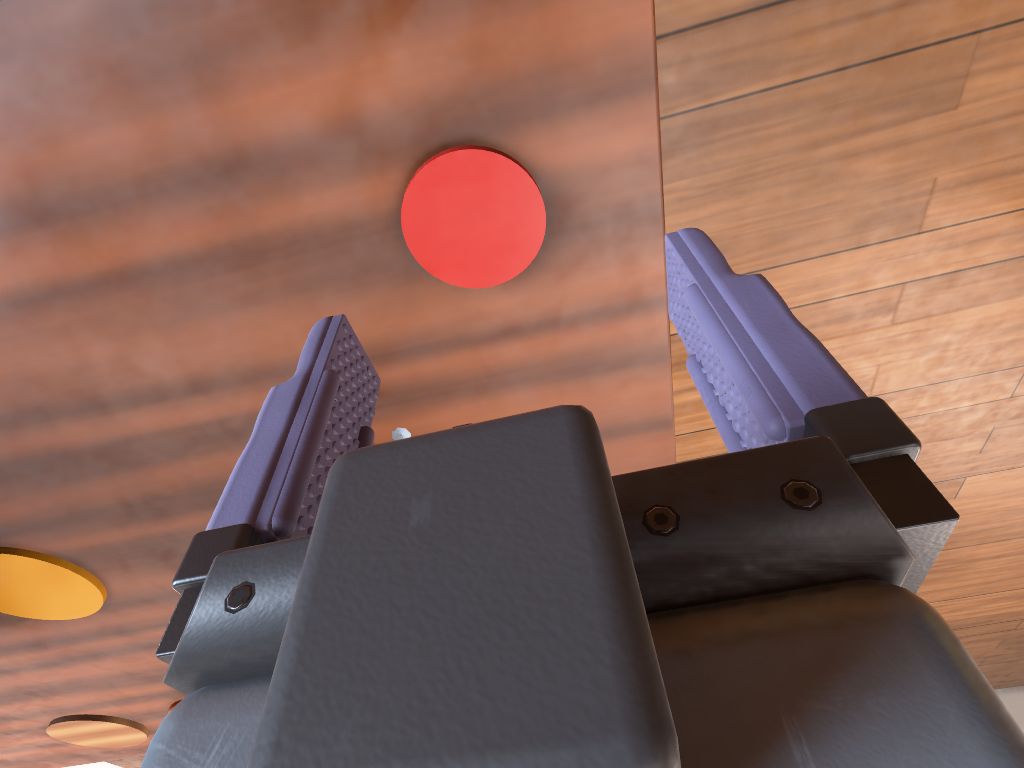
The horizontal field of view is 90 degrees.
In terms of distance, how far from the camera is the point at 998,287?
49.62 inches

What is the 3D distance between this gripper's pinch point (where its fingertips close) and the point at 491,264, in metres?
0.08

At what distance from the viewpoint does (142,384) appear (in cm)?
26.5

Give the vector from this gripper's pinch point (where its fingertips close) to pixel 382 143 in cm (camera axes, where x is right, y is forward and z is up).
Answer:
(-4.9, 3.8, 7.0)

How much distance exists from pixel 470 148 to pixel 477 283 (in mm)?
58

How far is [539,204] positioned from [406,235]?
0.06m

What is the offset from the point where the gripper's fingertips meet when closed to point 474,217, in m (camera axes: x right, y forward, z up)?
(-0.015, 0.054, 0.047)

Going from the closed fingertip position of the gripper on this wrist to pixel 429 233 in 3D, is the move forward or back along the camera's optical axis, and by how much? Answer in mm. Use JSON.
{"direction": "forward", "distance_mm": 58}

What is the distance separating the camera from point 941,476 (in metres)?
1.77

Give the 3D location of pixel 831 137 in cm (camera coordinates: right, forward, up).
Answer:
(62.7, 100.5, 48.4)

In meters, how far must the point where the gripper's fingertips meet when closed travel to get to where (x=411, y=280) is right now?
0.09

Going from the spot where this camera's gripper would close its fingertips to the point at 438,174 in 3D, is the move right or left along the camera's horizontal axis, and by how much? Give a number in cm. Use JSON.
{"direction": "left", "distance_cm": 2.8}

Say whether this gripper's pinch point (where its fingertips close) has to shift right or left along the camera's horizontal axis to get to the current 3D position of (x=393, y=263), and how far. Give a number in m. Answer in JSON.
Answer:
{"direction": "left", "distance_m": 0.052}

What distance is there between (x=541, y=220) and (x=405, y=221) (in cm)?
5.6

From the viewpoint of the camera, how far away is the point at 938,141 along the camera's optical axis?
3.349ft

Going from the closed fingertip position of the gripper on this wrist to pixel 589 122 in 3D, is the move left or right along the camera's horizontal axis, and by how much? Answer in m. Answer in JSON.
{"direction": "right", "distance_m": 0.030}

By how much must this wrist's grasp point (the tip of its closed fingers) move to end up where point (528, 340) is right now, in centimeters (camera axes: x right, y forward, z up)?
(0.9, 10.3, 0.0)

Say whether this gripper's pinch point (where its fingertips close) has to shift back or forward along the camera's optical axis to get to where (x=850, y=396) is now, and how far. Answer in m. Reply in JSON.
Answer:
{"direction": "back", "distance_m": 0.071}

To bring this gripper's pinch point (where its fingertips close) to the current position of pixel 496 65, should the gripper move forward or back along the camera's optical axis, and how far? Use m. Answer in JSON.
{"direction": "forward", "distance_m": 0.024}

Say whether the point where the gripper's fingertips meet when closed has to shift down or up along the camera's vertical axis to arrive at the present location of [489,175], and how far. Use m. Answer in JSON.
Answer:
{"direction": "up", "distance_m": 0.060}
